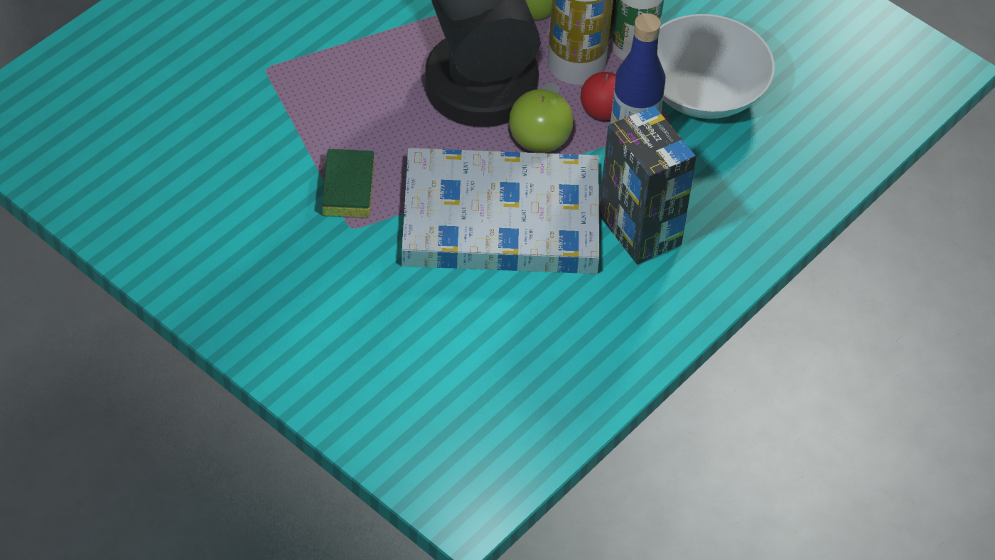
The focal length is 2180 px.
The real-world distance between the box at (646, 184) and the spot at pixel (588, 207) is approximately 0.14 m.
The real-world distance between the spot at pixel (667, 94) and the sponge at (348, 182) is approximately 0.43 m.
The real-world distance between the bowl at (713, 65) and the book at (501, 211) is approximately 0.39 m.
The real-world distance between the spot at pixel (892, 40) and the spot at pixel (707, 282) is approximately 0.49 m.
